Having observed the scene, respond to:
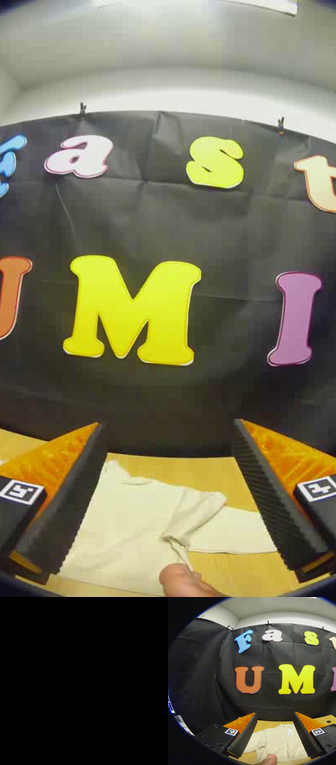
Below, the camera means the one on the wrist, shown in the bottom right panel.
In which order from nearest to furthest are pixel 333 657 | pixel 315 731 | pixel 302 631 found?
pixel 315 731 < pixel 333 657 < pixel 302 631

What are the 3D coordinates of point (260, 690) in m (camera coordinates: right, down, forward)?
(0.082, 0.100, 0.689)

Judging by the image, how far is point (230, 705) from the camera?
33.04 inches

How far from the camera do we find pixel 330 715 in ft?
1.278

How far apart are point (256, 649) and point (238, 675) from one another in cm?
35.3

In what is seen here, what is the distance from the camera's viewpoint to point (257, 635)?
724 millimetres

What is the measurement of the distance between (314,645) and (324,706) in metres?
0.772

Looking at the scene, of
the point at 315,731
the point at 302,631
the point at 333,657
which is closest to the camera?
the point at 315,731

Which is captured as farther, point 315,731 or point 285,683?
point 285,683

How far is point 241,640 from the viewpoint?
2.567 ft

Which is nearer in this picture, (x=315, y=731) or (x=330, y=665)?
(x=315, y=731)

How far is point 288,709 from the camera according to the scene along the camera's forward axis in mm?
592

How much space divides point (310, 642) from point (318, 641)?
0.402ft

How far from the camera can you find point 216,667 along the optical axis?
863 mm

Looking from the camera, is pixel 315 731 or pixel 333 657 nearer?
pixel 315 731

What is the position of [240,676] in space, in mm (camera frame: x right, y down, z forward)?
(-122, -50, 774)

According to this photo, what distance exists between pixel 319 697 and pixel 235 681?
0.887m

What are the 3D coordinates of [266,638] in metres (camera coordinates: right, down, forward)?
(0.111, -0.518, 0.680)

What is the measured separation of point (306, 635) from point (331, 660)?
0.428m

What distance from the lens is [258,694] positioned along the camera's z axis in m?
0.698

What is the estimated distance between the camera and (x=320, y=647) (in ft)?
1.557

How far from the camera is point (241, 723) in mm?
105

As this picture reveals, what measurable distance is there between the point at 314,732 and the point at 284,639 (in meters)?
0.852
